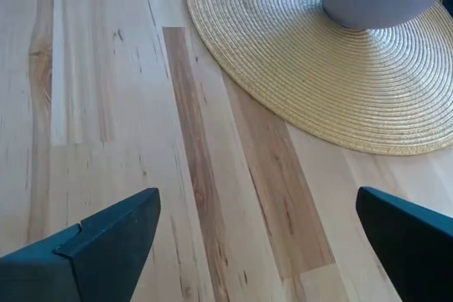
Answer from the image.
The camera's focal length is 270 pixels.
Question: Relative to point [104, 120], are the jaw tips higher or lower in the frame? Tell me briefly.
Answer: In the frame, the jaw tips appear lower than point [104, 120].

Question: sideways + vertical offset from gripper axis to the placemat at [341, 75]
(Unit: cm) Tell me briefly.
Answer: You'd move 9.3 cm to the right and 3.1 cm up.

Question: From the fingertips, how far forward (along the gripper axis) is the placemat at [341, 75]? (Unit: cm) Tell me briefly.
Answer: Estimated 18.6 cm.

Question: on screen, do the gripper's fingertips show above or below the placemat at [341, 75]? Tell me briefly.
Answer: In the image, the gripper's fingertips are below the placemat at [341, 75].

